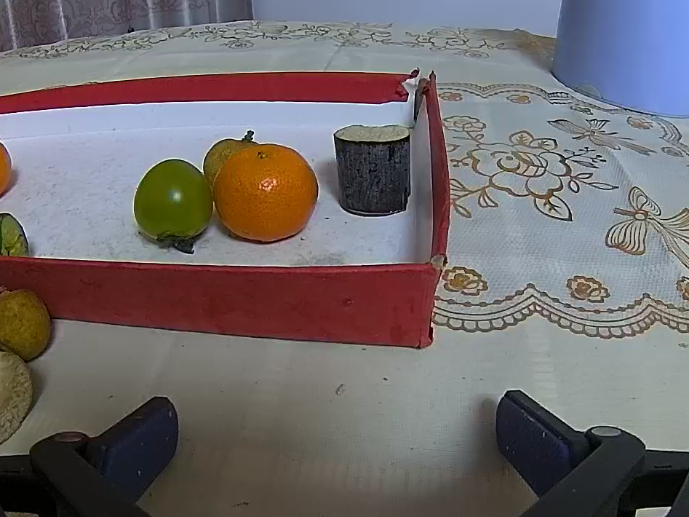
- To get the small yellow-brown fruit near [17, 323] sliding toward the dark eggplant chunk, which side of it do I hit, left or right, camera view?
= left
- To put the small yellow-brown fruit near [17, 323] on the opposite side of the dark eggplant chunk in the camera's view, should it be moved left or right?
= right
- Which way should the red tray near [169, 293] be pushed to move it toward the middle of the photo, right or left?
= right
